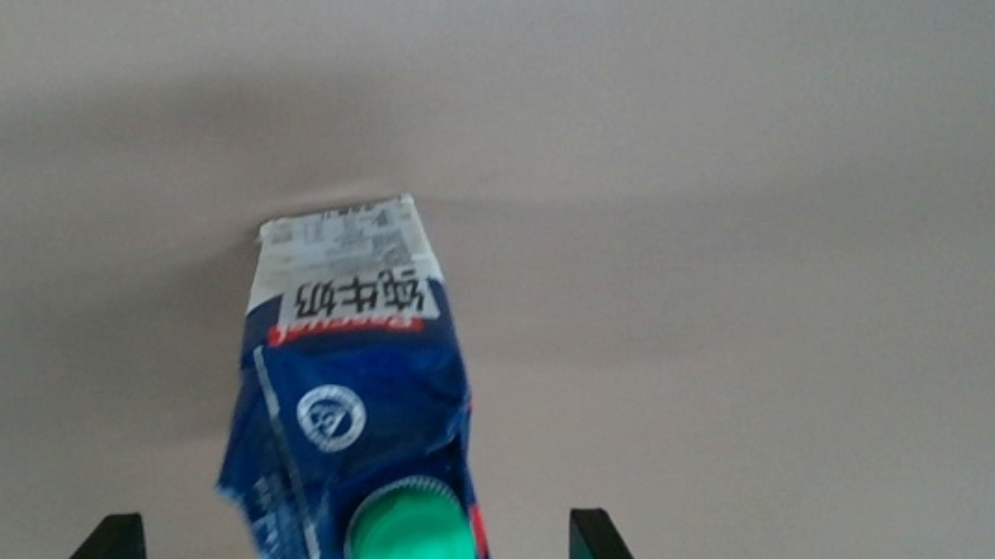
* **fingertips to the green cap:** 2.2 cm
